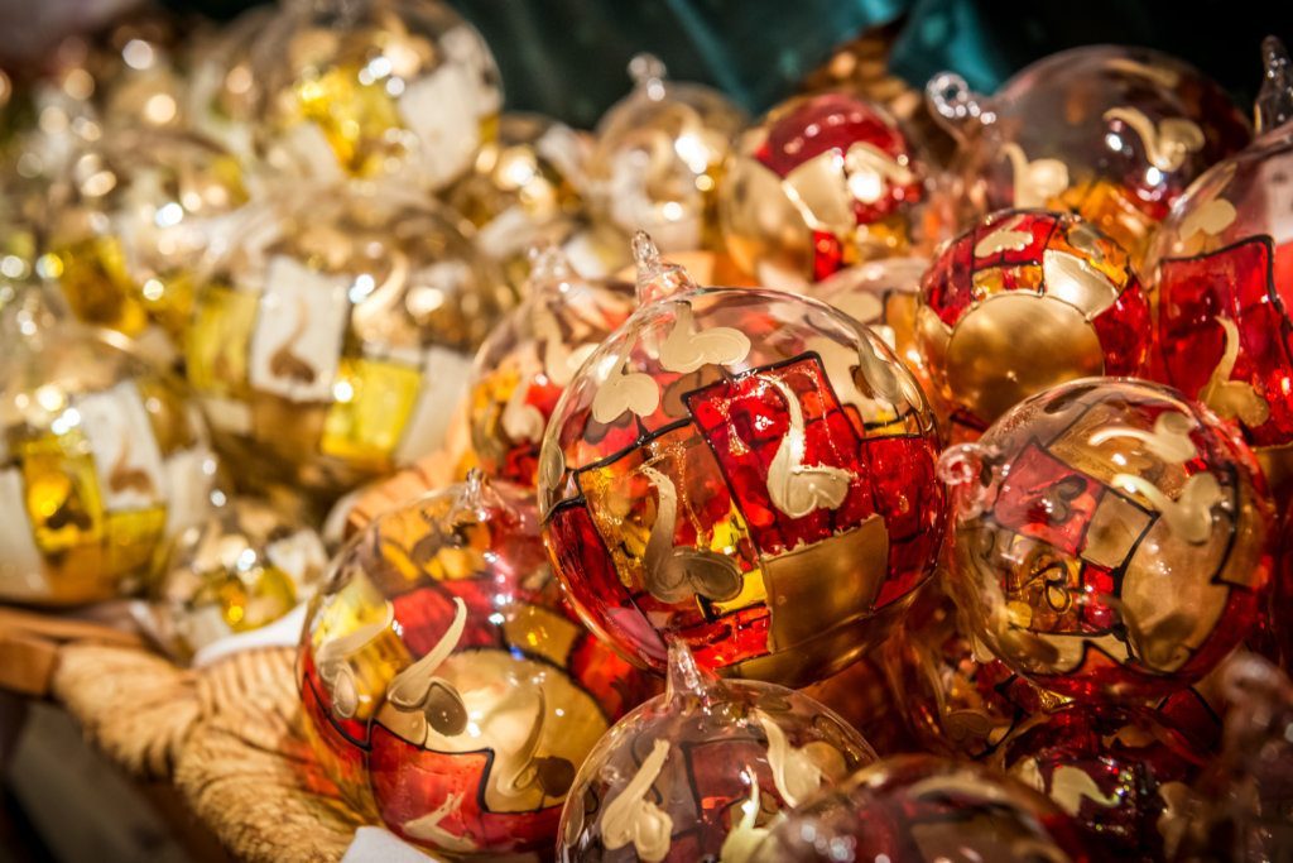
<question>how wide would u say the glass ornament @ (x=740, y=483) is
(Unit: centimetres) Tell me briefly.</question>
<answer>The glass ornament @ (x=740, y=483) is roughly 7.3 centimetres across.</answer>
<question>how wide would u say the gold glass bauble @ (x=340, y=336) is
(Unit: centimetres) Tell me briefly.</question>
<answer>The gold glass bauble @ (x=340, y=336) is roughly 7.5 centimetres across.</answer>
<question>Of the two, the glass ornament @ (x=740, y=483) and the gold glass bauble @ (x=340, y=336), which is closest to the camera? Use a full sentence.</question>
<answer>Between the glass ornament @ (x=740, y=483) and the gold glass bauble @ (x=340, y=336), the one more in the foreground is the glass ornament.</answer>
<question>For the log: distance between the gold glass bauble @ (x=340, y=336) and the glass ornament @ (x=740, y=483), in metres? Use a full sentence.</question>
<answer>Taking depth into account, the gold glass bauble @ (x=340, y=336) and the glass ornament @ (x=740, y=483) are 0.196 metres apart.</answer>
